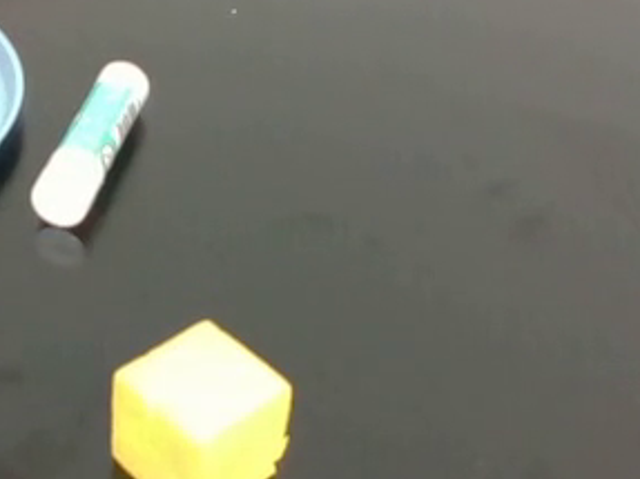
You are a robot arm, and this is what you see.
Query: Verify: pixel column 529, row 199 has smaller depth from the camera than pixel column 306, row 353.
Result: no
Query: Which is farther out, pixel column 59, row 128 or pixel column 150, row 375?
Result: Probably pixel column 59, row 128.
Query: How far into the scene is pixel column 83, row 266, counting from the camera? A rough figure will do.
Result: Pixel column 83, row 266 sits about 19 inches away.
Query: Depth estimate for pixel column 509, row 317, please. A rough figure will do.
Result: Estimated at 20 inches.
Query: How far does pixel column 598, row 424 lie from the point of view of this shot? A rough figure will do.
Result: Approximately 18 inches.
